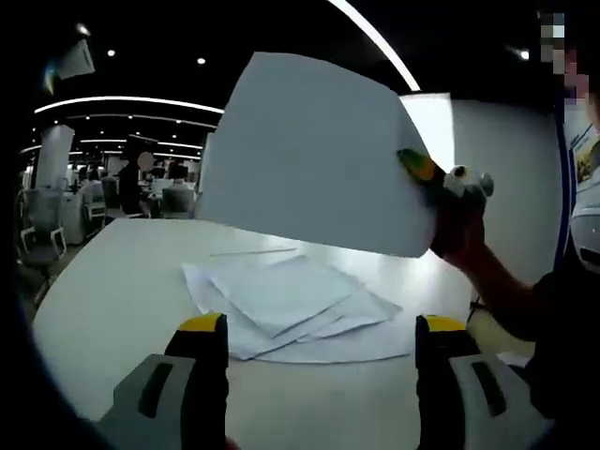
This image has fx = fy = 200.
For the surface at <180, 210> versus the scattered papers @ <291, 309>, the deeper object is the surface at <180, 210>.
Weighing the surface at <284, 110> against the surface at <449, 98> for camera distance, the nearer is the surface at <284, 110>.
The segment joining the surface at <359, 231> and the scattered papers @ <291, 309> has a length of 18 cm.
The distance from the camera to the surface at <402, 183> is 23 cm.
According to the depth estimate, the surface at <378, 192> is 22 cm from the camera.
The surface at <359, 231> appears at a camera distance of 22 cm.
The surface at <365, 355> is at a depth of 21 cm.
